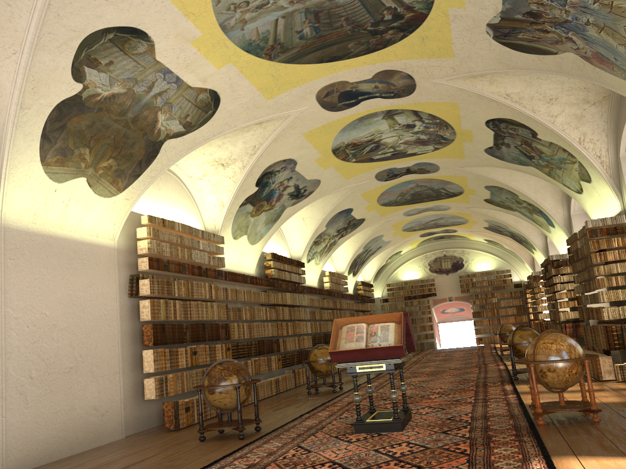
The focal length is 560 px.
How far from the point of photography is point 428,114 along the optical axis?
1538 cm

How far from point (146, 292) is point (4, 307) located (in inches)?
140

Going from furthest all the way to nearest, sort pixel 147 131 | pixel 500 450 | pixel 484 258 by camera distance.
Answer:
pixel 484 258 > pixel 147 131 > pixel 500 450

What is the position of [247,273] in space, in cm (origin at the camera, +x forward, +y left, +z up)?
(1909, 224, -135)

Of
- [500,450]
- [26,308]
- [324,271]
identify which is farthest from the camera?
[324,271]

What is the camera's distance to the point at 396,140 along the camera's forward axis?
17608 mm

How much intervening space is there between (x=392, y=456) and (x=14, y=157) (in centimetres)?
760

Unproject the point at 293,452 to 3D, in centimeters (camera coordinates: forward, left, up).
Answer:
(825, 29, -326)

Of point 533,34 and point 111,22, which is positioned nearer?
point 111,22

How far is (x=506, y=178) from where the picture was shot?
68.2ft

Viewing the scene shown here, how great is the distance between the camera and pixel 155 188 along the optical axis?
14.4m

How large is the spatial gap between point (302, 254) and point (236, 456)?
15794 mm

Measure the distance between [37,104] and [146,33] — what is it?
7.00 ft

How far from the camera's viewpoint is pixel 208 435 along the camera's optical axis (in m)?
10.8

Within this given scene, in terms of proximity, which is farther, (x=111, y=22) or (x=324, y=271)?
(x=324, y=271)

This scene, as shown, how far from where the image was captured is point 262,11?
989cm

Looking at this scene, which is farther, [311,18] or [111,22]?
[311,18]

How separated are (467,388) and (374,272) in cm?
2462

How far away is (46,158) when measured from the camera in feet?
32.3

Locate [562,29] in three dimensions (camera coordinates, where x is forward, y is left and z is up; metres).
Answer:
(9.45, -4.18, 3.45)

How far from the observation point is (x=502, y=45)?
10822 millimetres

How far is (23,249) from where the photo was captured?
31.8ft

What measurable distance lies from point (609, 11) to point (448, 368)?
1512cm
